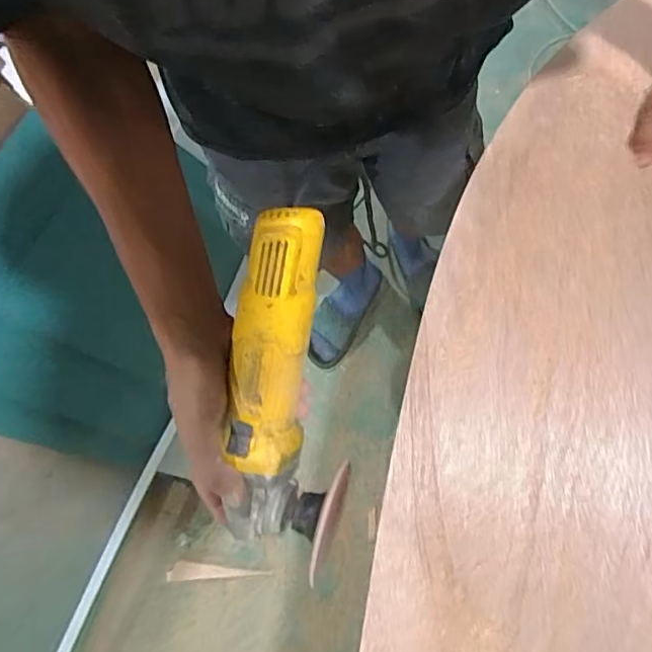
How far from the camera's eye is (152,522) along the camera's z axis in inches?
51.73

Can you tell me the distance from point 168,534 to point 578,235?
1.09 meters

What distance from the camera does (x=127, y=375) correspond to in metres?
1.15

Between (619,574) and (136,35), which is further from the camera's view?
(619,574)

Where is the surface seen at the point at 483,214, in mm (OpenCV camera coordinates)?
(151, -108, 518)

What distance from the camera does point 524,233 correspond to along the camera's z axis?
0.51 m

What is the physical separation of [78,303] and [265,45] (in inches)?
34.98

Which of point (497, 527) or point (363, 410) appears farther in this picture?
point (363, 410)

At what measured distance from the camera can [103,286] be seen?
3.709ft

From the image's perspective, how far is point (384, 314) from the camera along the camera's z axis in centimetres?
134.3

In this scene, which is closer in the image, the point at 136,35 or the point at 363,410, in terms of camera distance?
the point at 136,35

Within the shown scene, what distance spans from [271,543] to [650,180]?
105.1cm

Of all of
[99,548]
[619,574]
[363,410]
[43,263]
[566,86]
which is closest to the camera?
[619,574]

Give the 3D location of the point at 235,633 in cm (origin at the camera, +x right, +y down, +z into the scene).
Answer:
(-16.4, 57.6, 120.5)

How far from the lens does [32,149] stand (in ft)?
3.34

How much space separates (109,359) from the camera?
1126 millimetres

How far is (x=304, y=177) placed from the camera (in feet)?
2.17

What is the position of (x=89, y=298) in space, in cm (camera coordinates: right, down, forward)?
(-43.4, -6.0, 110.8)

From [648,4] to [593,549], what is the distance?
1.839ft

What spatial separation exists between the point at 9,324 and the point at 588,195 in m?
0.91

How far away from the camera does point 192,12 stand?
28.6cm

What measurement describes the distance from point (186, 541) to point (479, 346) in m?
1.00

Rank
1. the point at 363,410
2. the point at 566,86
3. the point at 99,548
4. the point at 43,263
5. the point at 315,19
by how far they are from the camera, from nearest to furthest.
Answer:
the point at 315,19 → the point at 566,86 → the point at 43,263 → the point at 99,548 → the point at 363,410
